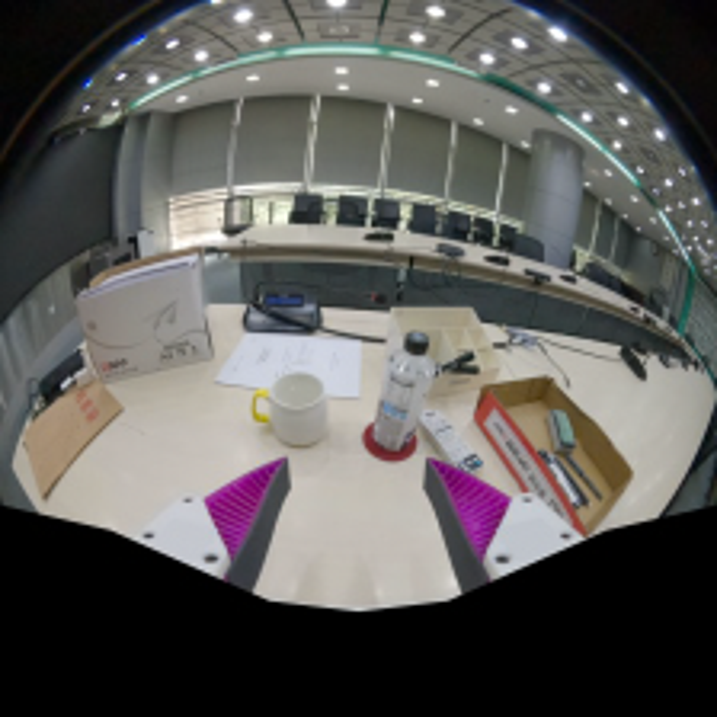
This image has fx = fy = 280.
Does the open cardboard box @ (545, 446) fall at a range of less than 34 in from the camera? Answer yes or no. yes
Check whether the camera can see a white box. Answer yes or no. yes
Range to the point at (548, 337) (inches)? The camera is 34.2 in from the point at (548, 337).
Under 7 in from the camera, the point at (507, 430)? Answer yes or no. no
